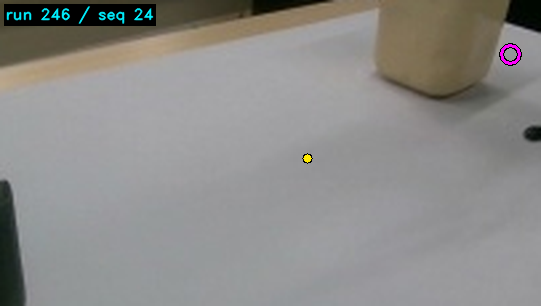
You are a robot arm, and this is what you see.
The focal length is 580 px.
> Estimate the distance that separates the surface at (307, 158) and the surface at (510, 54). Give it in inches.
~12.3 inches
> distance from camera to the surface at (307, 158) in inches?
It's roughly 15.5 inches from the lens.
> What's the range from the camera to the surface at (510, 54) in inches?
That's 23.5 inches.
